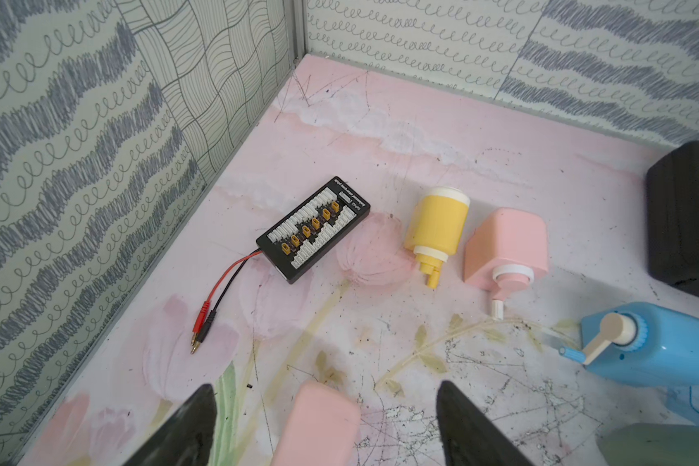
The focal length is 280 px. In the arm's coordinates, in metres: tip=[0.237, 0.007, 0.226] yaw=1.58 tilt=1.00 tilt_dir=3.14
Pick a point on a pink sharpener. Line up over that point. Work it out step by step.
Pink sharpener: pixel (315, 433)
Going straight down, the gripper lands at: (323, 407)
Offset right in the image ≈ -0.006 m
Offset up in the image ≈ -0.016 m
Image right, in the arm's axes = (cos(yaw), sin(yaw)) = (cos(1.58), sin(1.58)) = (-0.009, 1.000)
Image up, in the arm's axes = (-sin(yaw), cos(yaw)) = (-1.000, -0.009)
Move = offset right × image right + offset up × image up = -0.006 × (-0.009, 1.000) + (-0.016) × (-1.000, -0.009) = (0.016, -0.006) m
New position = tip + move = (0.237, 0.007) + (0.016, -0.006) = (0.253, 0.001) m
Distance to move = √(0.016² + (-0.006)²) = 0.017 m
Lined up to begin with (within 0.02 m)? 0.017 < 0.02, so yes
